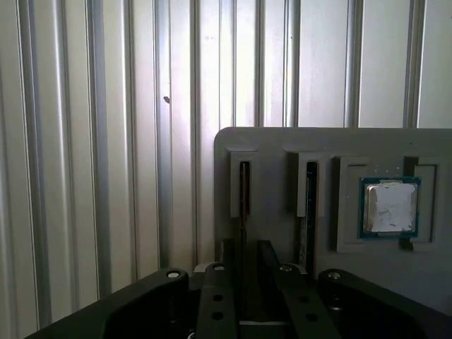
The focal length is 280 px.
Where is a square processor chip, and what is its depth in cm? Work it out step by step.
Pixel: (388, 210)
Edges: (389, 178), (389, 236)
Span in pixels = 236 − 178 = 58 px
Real span ≈ 3.5 cm
Depth = focal length × real span ÷ span in pixels = 280 × 3.5 ÷ 58 = 16.9 cm
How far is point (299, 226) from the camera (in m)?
0.172
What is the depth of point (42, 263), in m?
0.178
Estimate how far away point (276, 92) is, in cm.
17.3
